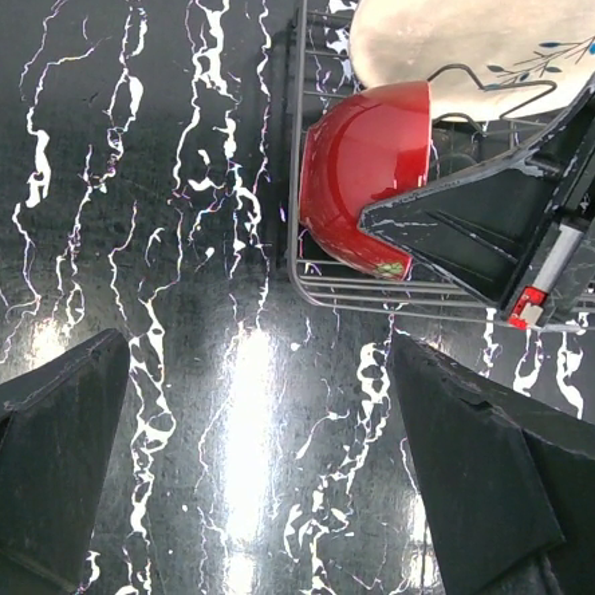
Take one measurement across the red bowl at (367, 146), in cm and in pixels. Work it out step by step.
Actual span ≈ 9.8 cm
Edge pixels: (354, 267), (374, 89)
Span in pixels = √((374 − 354)² + (267 − 89)²) = 179 px
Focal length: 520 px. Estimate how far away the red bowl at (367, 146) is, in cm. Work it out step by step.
Depth = focal length × actual span ÷ span in pixels = 520 × 9.8 ÷ 179 = 28.5 cm
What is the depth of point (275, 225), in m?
0.377
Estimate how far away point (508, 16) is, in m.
0.296
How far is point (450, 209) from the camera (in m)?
0.236
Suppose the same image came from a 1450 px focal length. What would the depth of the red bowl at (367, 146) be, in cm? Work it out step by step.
Depth = focal length × actual span ÷ span in pixels = 1450 × 9.8 ÷ 179 = 79.4 cm
